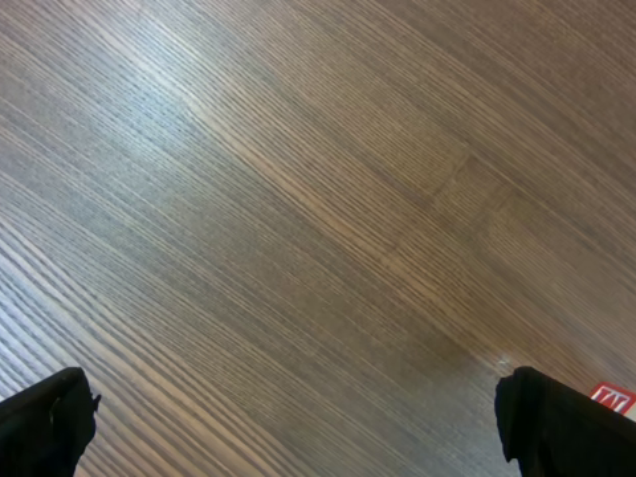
Estimate depth: pixel x=559, y=163. In inches, please. Tell me briefly.

Pixel x=559, y=163 sits 11.6 inches from the camera.

Estimate the camera's range to pixel x=81, y=77. In inches, please. Tell me briefly.

Pixel x=81, y=77 is at a depth of 10.4 inches.

Measure the straight-line distance from pixel x=81, y=77 to pixel x=73, y=49. In inches, please. Use a full sentence.

In the real scene, pixel x=81, y=77 and pixel x=73, y=49 are separated by 0.7 inches, point to point.

how far is pixel x=435, y=117 from pixel x=615, y=126 in real life
In inches, please. Use a full sentence.

Measured in 3D, the distance from pixel x=615, y=126 to pixel x=435, y=117 is 5.0 inches.

Quick one: pixel x=615, y=126 or pixel x=125, y=414, which is farther out from the camera? Use a full sentence.

Of pixel x=125, y=414 and pixel x=615, y=126, the one sitting further away is pixel x=615, y=126.

I want to know how far pixel x=435, y=117 is from the camera. In inches, please. Tell me briefly.

The camera depth at pixel x=435, y=117 is 11.3 inches.

Camera distance of pixel x=27, y=167 in inches? Tell me briefly.

From the lens, pixel x=27, y=167 is about 10.1 inches away.

Depth reading at pixel x=73, y=49 in inches? Use a full sentence.

In this image, the depth of pixel x=73, y=49 is roughly 10.4 inches.

